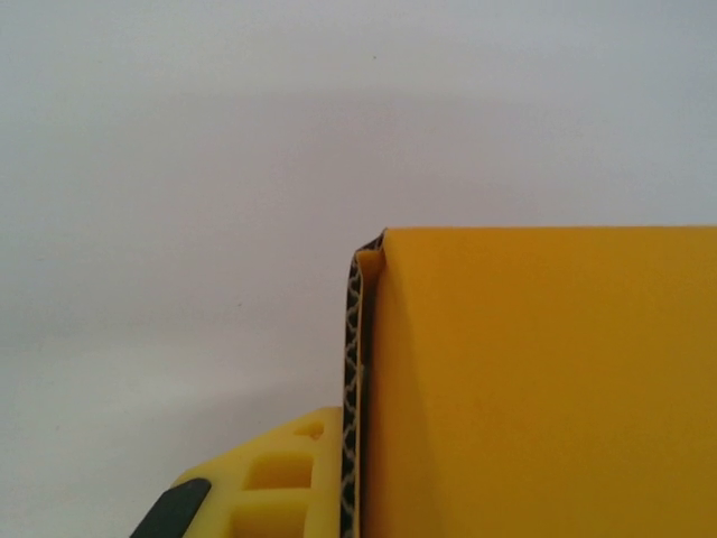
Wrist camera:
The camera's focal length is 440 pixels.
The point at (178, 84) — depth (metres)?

The depth is 0.264 m.

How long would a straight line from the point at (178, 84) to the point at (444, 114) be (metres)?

I'd say 0.174 m.

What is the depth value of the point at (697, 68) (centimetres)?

Looks like 39.2 cm.

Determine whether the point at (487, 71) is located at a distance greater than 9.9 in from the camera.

Yes.

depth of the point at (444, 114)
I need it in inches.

It's roughly 12.0 in from the lens.

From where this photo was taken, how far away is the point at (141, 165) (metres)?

Somewhere near 0.241 m.

